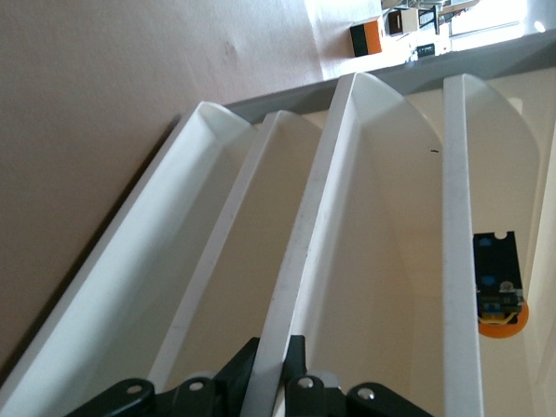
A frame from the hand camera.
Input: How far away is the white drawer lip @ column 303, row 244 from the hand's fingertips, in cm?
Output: 5.3 centimeters
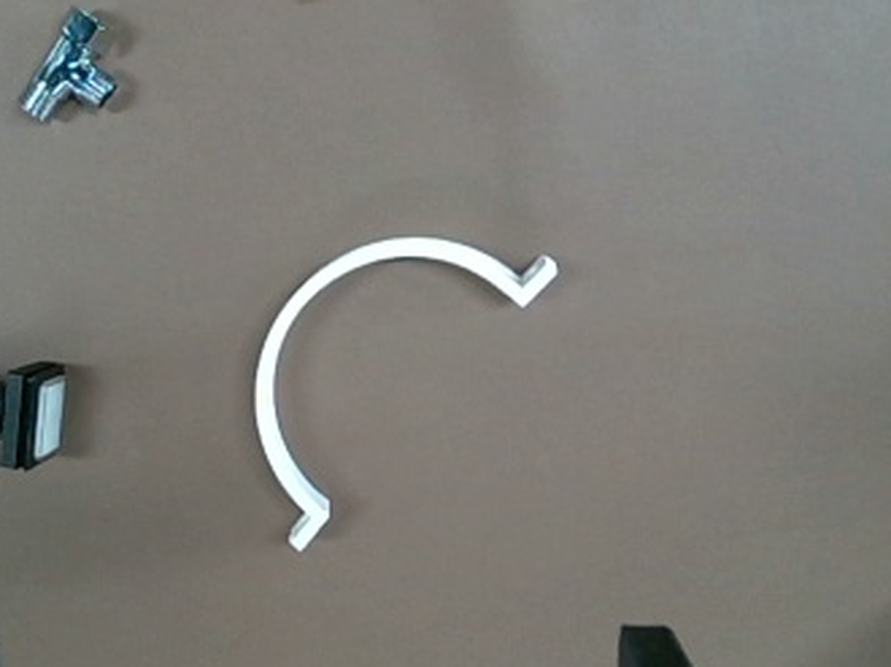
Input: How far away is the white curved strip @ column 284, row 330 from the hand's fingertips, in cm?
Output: 38.0 centimeters
